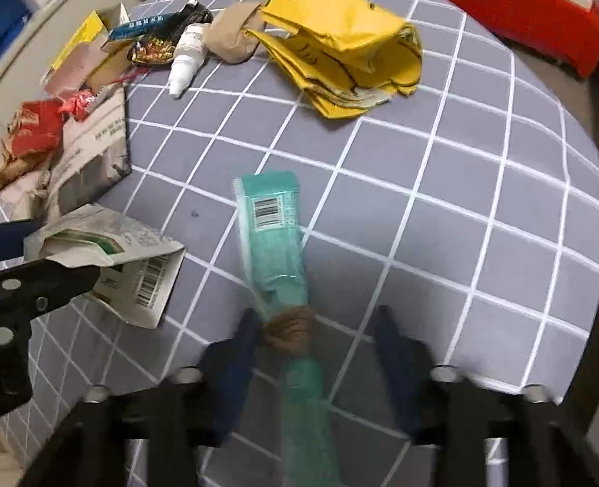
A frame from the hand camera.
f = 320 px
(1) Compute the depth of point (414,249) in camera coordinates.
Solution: About 12.8 centimetres from the camera.
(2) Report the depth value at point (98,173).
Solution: Somewhere near 17.8 centimetres.
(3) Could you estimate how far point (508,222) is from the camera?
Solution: Somewhere near 12.0 centimetres.
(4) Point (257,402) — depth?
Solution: Looks like 12.4 centimetres.
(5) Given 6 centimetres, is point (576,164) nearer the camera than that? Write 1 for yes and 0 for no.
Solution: 0
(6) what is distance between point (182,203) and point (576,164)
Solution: Estimated: 21.6 centimetres.
